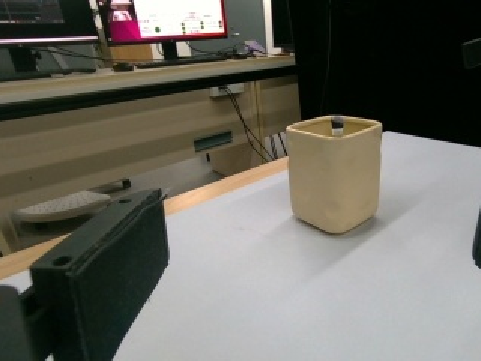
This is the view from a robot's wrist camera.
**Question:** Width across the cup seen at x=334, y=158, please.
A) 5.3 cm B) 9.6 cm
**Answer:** B)

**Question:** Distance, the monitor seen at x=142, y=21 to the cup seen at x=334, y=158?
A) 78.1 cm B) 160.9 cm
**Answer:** B)

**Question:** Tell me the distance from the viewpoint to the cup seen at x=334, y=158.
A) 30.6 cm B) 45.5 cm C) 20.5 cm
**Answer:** A)

